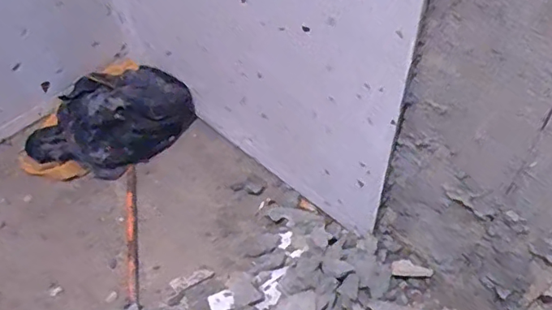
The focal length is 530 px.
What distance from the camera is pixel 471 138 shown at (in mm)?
551

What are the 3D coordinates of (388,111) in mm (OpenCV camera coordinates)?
(124, -48, 588)

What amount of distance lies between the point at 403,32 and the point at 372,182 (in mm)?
243

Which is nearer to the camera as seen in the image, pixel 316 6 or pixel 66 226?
pixel 316 6

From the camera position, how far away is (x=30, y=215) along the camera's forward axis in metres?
0.87

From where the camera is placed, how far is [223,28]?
29.59 inches

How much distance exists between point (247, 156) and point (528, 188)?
19.29 inches

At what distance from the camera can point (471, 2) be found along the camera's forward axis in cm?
45.5

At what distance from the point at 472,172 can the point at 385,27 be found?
0.616ft

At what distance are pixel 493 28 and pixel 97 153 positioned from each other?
26.10 inches

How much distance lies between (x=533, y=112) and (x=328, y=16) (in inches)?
8.80

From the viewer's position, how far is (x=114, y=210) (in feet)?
2.87

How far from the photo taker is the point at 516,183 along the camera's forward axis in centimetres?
54.3

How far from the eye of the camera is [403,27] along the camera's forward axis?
503 mm

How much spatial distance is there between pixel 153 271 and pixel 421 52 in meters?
0.50

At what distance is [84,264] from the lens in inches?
32.09

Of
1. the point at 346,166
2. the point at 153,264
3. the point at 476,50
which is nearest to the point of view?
the point at 476,50

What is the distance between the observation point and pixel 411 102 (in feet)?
1.87

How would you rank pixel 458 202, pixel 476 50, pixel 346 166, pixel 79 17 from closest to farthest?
pixel 476 50
pixel 458 202
pixel 346 166
pixel 79 17

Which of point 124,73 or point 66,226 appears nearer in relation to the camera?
point 66,226

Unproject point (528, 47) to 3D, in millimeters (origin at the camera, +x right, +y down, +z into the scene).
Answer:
(209, -89, 442)

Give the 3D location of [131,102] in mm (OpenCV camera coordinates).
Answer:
(-248, -90, 916)

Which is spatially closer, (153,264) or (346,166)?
(346,166)
